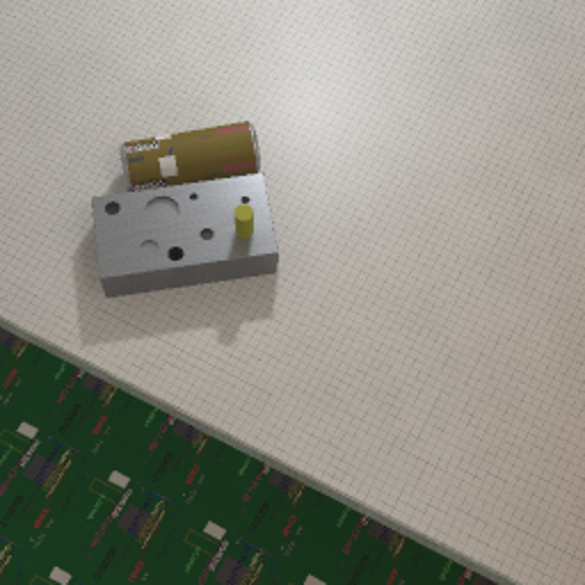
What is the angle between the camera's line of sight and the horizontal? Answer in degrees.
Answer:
64°.
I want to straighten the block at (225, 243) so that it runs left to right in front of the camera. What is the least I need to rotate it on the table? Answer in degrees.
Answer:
10°.
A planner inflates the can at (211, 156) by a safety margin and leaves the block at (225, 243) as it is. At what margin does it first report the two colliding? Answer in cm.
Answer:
1cm.
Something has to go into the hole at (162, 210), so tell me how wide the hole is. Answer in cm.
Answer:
3cm.
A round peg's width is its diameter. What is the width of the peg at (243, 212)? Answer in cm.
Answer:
2cm.
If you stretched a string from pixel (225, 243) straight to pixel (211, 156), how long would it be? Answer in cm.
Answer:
9cm.
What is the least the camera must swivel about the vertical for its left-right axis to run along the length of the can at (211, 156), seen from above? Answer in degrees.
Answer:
12°.
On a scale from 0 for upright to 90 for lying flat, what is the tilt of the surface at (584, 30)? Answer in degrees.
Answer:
90°.
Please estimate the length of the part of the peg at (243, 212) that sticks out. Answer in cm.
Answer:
3cm.
